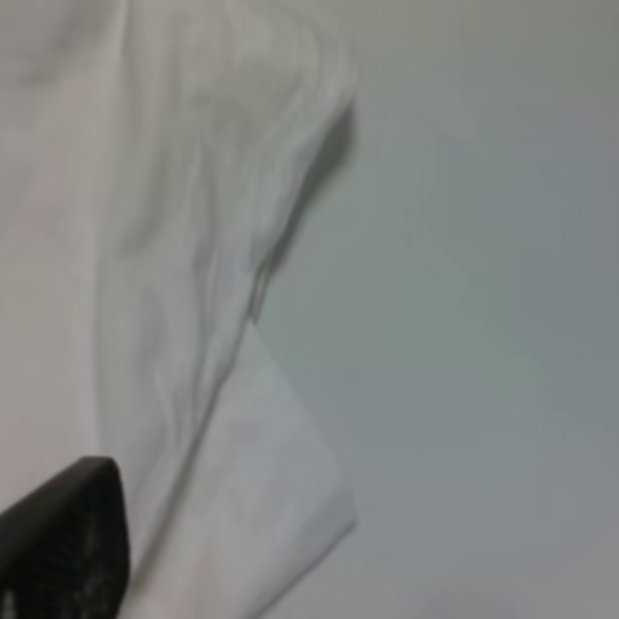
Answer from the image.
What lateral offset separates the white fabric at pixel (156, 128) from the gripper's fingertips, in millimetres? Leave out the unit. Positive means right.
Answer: -85
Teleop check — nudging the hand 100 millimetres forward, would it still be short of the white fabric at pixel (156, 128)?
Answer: yes
